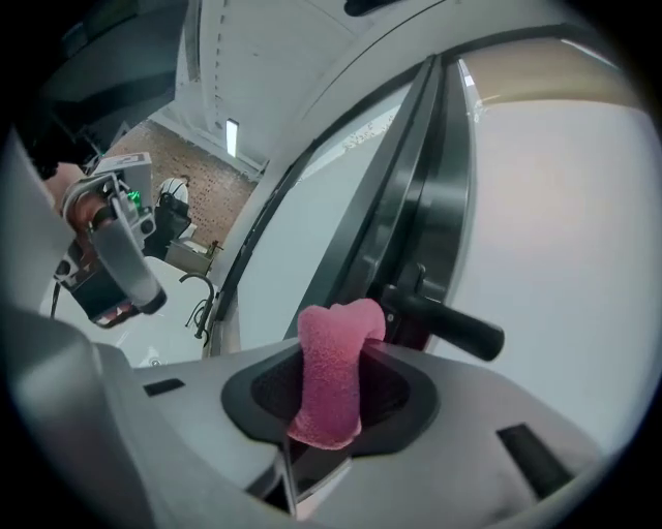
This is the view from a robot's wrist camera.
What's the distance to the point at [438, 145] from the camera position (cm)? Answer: It's 22.4 centimetres away.
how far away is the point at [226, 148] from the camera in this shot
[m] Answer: I'd estimate 2.467 metres.
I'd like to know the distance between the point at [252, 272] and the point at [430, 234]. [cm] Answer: Looks like 124.1 centimetres.
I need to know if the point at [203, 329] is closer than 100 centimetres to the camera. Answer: yes
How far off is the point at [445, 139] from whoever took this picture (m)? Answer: It's roughly 0.217 metres from the lens.
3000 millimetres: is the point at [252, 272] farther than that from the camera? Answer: no
